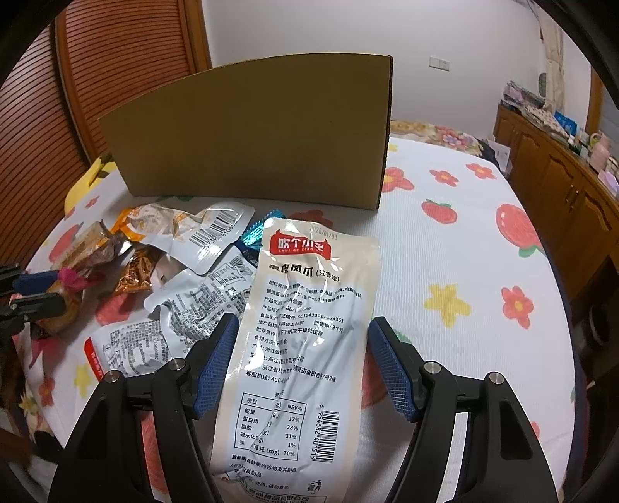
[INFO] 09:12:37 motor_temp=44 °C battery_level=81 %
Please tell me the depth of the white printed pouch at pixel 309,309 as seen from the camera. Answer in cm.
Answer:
Somewhere near 11.1 cm.
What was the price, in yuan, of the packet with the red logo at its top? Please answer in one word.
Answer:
Unknown
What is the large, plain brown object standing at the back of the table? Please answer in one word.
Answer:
Box
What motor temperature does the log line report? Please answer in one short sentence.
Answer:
The log line reports a motor temperature of 44 °C.
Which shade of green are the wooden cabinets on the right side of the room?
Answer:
The wooden cabinets on the right are brown rather than green.
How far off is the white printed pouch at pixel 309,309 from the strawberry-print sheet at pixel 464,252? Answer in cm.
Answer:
12.8 cm
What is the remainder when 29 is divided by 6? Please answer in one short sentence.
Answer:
The remainder when 29 is divided by 6 is 5.
